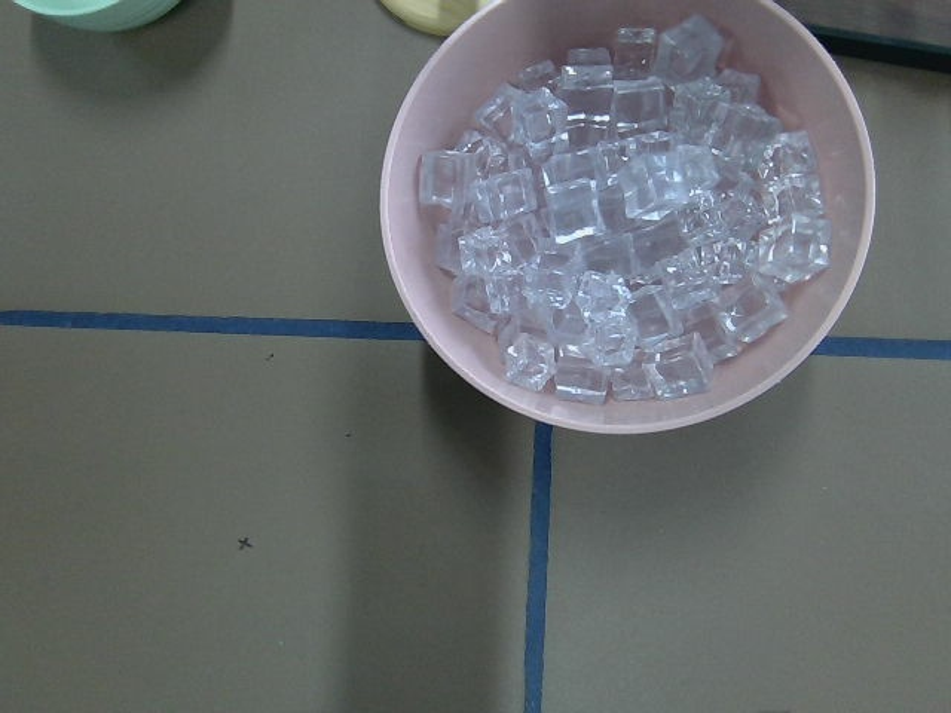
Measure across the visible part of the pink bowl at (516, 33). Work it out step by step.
Real size ~ 20.4 cm
Edges: (381, 216), (872, 216)
Size in pixels = 872 - 381 = 491 px
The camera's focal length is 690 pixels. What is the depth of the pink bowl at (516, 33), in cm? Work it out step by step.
Depth = focal length * real size / size in pixels = 690 * 20.4 / 491 = 28.7 cm
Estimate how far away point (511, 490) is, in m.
0.379
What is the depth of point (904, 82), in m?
0.373
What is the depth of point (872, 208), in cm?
27.8
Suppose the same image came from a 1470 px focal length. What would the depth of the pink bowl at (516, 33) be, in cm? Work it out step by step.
Depth = focal length * real size / size in pixels = 1470 * 20.4 / 491 = 61.1 cm
